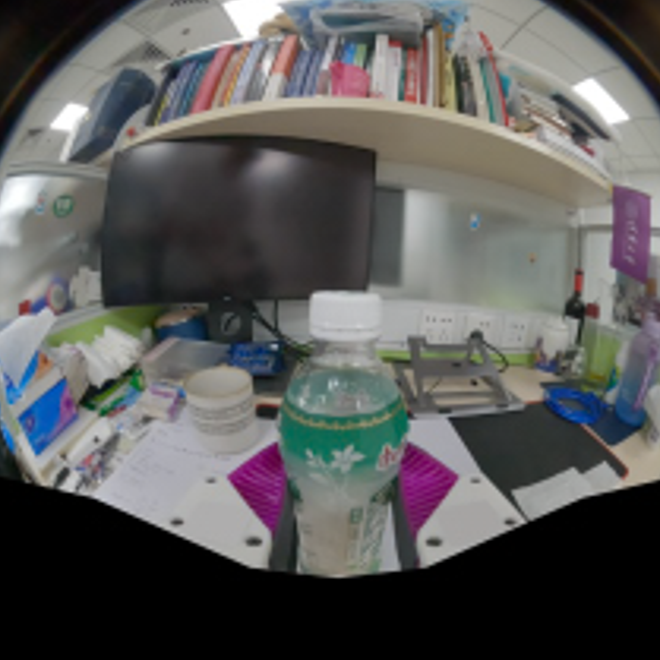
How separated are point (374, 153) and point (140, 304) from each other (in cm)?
55.4

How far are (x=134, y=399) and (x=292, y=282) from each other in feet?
1.183

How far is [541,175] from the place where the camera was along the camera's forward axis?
14.94 inches

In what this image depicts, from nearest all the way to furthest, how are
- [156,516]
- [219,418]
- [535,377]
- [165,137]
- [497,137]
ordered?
1. [156,516]
2. [219,418]
3. [497,137]
4. [165,137]
5. [535,377]

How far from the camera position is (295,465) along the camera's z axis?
0.094 metres

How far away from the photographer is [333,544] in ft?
0.345

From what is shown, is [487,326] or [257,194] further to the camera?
[487,326]

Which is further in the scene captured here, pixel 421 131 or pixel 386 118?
pixel 421 131

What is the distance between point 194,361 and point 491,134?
2.101 ft

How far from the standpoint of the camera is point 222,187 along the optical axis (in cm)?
42.5

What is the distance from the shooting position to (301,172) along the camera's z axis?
0.455 meters

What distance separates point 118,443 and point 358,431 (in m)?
0.365

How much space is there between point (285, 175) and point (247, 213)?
0.327 ft

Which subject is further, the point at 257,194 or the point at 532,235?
the point at 532,235

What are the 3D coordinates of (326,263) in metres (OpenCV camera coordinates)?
(-0.007, -0.128, 0.524)

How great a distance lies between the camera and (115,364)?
0.354 metres

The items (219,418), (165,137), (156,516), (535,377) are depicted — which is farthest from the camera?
(535,377)

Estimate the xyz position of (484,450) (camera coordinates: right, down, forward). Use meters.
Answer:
(0.212, 0.166, 0.311)

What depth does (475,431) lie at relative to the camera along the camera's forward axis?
0.356 m

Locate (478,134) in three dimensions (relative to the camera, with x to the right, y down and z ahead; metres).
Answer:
(0.240, -0.321, 0.313)

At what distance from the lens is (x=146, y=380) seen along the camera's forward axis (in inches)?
16.60

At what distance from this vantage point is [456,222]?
0.578 m

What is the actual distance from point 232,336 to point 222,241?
0.209 meters
